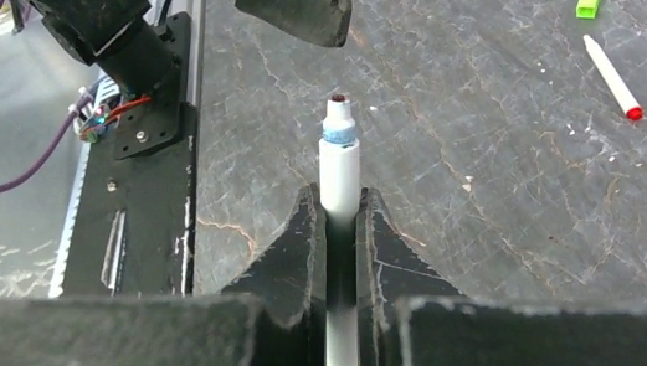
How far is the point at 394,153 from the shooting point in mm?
395

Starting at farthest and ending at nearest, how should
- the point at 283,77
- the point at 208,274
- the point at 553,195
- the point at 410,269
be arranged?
the point at 283,77
the point at 208,274
the point at 553,195
the point at 410,269

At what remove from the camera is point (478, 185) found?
0.353 meters

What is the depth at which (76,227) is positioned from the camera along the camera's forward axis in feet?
1.585

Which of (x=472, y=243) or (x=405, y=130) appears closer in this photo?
(x=472, y=243)

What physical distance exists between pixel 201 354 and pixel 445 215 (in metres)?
0.331

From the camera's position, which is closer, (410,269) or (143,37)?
(410,269)

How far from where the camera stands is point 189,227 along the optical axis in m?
0.437

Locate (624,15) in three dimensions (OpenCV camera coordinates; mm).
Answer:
(225, -125, 379)

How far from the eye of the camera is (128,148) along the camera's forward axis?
0.508m

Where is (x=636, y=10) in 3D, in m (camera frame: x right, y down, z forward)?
(0.234, -0.129, 0.377)

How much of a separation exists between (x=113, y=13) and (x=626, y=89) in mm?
405

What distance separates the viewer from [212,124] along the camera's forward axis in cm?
49.3

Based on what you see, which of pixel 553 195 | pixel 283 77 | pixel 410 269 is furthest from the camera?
pixel 283 77

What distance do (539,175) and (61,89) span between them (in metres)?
0.538

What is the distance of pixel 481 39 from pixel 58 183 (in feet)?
1.356

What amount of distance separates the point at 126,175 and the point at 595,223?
1.268 feet

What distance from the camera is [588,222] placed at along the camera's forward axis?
312 mm

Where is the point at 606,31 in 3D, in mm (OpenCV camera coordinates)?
(210, -112, 378)

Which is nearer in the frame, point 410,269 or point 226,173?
point 410,269

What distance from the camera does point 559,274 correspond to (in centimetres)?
30.3

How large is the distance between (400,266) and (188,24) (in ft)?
1.843

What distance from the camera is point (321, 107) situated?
45.1cm
